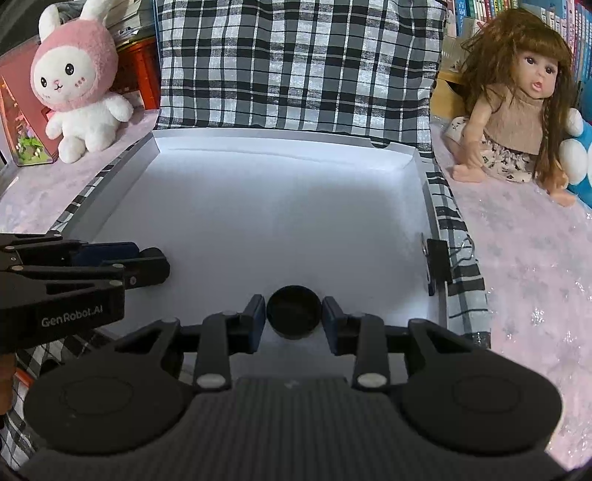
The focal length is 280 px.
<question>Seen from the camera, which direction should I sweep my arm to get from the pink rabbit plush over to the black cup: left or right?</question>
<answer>Right.</answer>
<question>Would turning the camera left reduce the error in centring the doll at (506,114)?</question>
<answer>No.</answer>
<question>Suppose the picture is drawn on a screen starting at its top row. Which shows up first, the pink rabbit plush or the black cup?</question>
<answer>The pink rabbit plush.</answer>
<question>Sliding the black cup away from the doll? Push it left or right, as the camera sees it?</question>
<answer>Left.</answer>
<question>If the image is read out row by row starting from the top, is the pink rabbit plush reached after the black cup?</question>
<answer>No.</answer>
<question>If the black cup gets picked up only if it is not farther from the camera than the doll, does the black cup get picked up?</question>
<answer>Yes.</answer>
